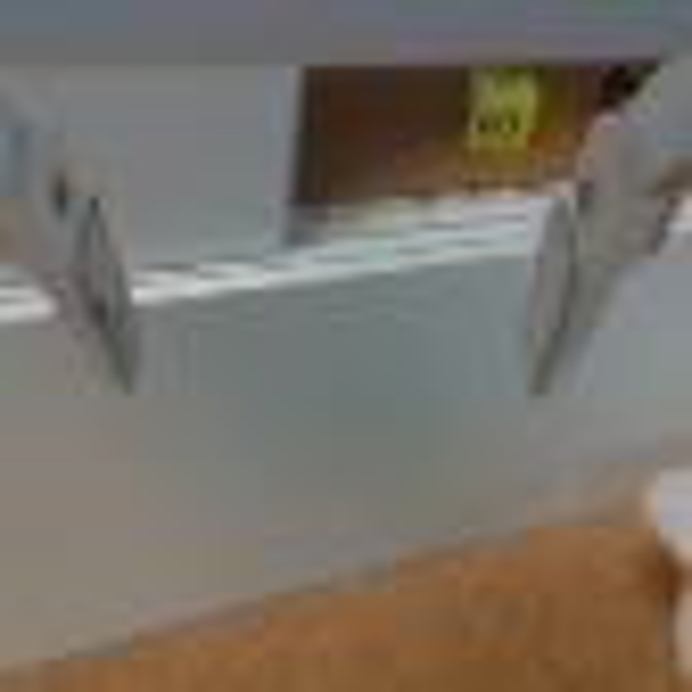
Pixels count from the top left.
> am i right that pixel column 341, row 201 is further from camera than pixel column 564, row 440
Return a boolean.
False
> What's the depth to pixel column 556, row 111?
56.8 centimetres
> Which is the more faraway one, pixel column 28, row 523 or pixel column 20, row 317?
Pixel column 28, row 523
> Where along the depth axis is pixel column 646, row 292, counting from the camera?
50.6 centimetres
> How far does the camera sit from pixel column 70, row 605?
48.5 centimetres
